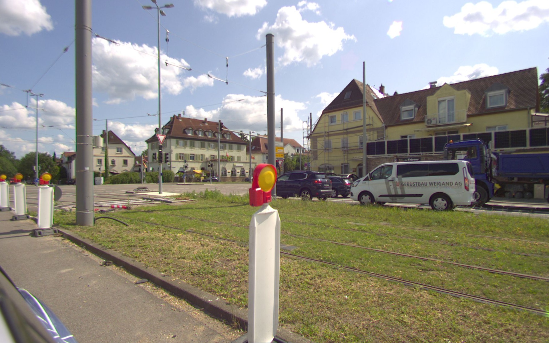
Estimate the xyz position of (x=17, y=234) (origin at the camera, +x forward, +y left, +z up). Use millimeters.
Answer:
(7228, 6410, -1566)

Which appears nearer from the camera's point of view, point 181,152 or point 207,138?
point 181,152

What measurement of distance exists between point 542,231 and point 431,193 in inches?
160

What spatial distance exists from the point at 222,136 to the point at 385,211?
69.6 metres

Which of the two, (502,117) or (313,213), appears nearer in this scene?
(313,213)

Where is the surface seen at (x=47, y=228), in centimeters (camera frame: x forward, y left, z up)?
(729, 570, -145)

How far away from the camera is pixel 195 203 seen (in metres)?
15.4

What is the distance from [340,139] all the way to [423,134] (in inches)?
356

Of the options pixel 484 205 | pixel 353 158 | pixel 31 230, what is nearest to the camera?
pixel 31 230

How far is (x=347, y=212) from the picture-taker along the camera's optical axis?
10794 millimetres

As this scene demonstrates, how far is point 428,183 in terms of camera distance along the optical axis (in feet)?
36.7

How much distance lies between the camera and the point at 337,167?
1334 inches

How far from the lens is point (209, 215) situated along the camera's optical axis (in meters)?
10.9

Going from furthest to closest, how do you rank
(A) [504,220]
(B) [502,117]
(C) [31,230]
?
(B) [502,117]
(A) [504,220]
(C) [31,230]

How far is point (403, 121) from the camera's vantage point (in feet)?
92.6

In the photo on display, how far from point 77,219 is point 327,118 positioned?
30068 millimetres

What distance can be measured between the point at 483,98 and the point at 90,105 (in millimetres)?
29076

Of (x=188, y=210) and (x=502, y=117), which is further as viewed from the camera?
(x=502, y=117)

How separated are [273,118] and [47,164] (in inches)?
3011

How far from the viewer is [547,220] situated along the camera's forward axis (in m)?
7.92

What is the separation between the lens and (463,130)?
80.4ft

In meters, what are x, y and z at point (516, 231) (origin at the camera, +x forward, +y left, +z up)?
(7.27, -6.29, -1.51)

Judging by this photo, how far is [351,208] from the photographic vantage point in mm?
11318
